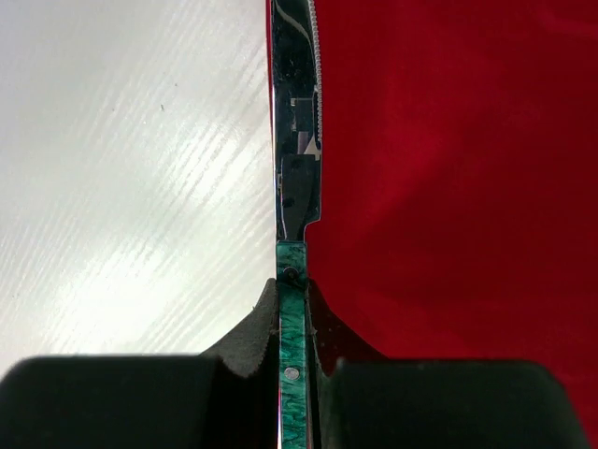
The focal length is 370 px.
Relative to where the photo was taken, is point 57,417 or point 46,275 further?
point 46,275

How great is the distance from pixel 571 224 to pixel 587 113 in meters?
0.043

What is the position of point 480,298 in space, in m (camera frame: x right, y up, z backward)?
(0.083, -0.033, -0.165)

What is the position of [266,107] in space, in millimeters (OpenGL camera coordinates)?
(-13, 51, -158)

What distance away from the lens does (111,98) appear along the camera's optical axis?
0.568 feet

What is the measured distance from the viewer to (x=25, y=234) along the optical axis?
0.215 metres

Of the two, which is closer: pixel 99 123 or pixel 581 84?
pixel 581 84

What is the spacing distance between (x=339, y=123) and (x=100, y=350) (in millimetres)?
209

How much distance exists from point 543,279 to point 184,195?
6.64 inches

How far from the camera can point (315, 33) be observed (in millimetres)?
116

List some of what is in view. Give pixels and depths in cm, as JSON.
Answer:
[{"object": "knife", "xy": [297, 140], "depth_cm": 12.2}]

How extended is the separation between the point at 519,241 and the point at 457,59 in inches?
3.09

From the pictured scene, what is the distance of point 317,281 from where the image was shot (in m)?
0.175

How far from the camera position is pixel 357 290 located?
175 millimetres

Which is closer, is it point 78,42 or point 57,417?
point 57,417

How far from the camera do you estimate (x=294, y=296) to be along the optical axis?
0.407 ft

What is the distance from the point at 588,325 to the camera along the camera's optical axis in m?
0.158

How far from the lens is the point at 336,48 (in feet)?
0.461
